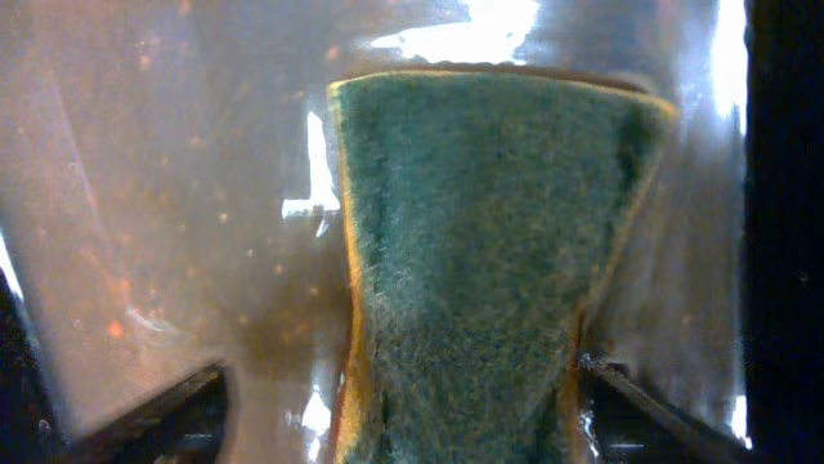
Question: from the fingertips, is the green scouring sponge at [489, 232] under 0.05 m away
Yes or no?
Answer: yes

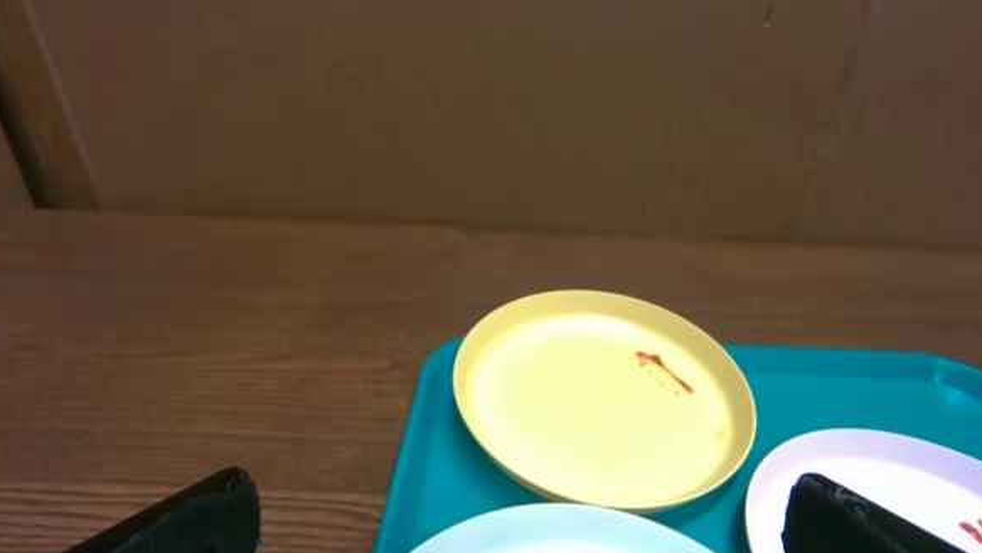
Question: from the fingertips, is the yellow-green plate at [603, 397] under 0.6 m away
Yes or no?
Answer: yes

